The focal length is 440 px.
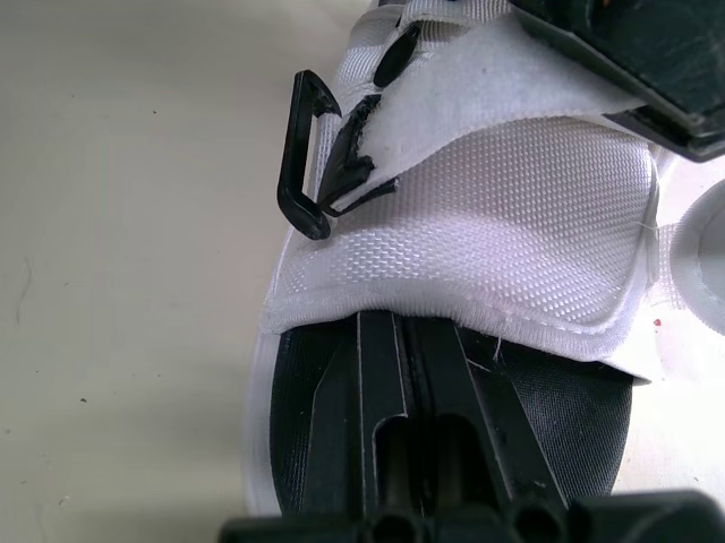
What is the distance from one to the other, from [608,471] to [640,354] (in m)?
0.032

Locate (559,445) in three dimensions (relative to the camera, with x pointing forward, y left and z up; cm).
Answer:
(9.9, -4.4, -3.9)

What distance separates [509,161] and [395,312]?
0.138 feet

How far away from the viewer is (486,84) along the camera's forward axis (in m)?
0.061

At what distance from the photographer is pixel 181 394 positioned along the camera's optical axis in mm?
108

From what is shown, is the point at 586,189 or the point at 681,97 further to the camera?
the point at 586,189

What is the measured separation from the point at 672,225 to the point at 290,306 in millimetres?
102

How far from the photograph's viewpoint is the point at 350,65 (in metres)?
0.109

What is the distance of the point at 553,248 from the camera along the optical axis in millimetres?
92

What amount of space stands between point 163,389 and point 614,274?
0.109 metres

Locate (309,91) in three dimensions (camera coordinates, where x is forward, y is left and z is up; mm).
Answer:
(89, 11, 37)

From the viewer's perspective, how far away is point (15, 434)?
0.315 ft

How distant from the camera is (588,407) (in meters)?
0.104

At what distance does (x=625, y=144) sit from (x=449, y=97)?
0.234 ft

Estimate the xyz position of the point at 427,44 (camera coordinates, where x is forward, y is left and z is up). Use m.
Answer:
(0.089, -0.013, 0.046)

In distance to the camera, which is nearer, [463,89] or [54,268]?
[463,89]

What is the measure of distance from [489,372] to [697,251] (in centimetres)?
7.7

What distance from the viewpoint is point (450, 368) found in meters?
0.066

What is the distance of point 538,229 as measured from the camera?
0.302ft

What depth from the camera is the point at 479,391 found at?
0.220 ft

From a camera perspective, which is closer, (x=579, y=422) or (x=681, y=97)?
(x=681, y=97)
